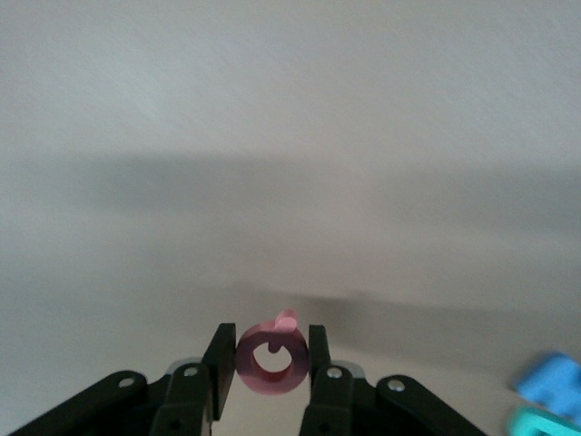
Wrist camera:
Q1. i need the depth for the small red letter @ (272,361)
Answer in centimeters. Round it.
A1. about 22 cm

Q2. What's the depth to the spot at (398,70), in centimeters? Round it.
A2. about 17 cm

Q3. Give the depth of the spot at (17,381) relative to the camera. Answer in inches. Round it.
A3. about 10 in

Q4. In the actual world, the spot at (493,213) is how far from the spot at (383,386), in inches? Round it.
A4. about 4 in

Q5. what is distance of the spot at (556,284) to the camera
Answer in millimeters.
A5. about 178 mm

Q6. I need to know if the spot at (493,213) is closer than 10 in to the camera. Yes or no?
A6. yes

